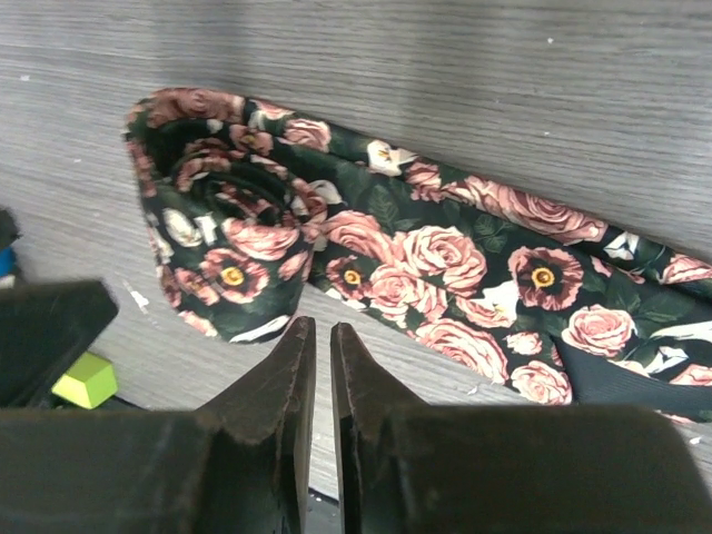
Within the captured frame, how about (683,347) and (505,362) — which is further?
(505,362)

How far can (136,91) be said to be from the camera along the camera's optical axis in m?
0.21

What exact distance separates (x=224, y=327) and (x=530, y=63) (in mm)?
136

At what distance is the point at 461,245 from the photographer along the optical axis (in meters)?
0.17

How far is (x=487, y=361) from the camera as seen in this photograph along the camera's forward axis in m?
0.19

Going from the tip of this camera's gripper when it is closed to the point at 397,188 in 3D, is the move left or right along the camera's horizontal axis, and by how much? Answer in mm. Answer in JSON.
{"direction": "right", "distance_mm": 25}

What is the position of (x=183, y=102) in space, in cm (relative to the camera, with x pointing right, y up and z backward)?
(-6.6, 6.2, -17.9)

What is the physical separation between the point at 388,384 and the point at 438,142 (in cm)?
9.9

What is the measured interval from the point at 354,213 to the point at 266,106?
0.05m

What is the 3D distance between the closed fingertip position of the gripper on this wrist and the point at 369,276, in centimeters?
4.8

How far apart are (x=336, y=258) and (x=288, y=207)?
3.0 centimetres

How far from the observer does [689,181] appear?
141mm

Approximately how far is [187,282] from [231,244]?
3.1 centimetres

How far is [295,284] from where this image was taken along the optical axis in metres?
0.18

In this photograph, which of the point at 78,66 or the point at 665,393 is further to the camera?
the point at 78,66

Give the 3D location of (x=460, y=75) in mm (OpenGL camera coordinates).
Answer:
(32, 60, -152)

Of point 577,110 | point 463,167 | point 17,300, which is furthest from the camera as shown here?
point 463,167

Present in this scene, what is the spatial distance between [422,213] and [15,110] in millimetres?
227

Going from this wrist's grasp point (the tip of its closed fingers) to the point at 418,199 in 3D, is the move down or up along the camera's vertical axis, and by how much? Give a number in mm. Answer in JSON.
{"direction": "up", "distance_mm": 43}

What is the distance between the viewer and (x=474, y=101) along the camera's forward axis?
154 millimetres

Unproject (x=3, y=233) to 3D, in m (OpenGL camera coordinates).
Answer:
(-0.124, 0.012, -0.162)

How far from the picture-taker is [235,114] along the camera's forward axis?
18.3 cm

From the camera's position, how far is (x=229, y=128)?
0.19 m

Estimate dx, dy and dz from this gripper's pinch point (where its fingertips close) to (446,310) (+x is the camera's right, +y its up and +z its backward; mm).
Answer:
(45, 3, -35)

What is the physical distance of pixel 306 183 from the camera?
0.601 ft

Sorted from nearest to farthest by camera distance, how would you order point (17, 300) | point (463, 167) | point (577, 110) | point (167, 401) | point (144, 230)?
point (17, 300)
point (577, 110)
point (463, 167)
point (144, 230)
point (167, 401)

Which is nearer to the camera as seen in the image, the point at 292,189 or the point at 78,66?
the point at 292,189
